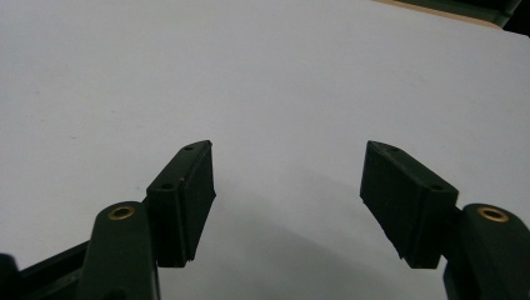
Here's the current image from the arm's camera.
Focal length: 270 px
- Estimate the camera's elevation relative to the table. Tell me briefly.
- The lens's height over the table is 11.4cm.
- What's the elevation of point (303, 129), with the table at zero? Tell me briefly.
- Relative to the table, the height of point (303, 129) is 0.0cm.
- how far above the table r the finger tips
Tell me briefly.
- To bring its tips level with the table, the hand must descend 2.5cm.
